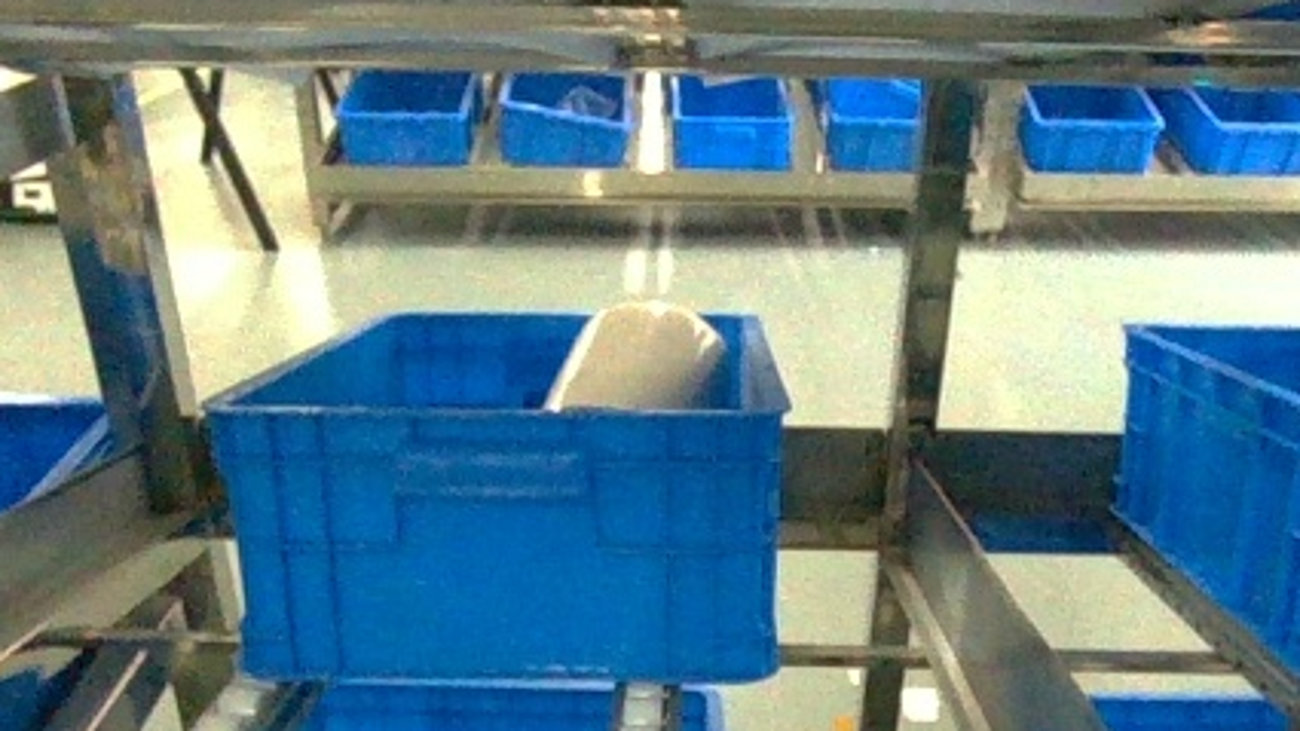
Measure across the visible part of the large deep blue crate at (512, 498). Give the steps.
Real size ≈ 30.2 cm
Endpoints: (230, 498), (778, 498)
Size in the image = 778 - 230 = 548 px
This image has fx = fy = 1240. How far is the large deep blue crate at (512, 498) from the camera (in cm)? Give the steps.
Distance = focal length * real size / size in the image = 1240 * 30.2 / 548 = 68.3 cm
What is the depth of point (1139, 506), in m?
1.028
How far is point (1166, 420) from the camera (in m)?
0.965
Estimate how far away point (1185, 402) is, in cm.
92.9
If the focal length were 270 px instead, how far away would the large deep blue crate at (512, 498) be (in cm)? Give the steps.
Distance = focal length * real size / size in the image = 270 * 30.2 / 548 = 14.9 cm
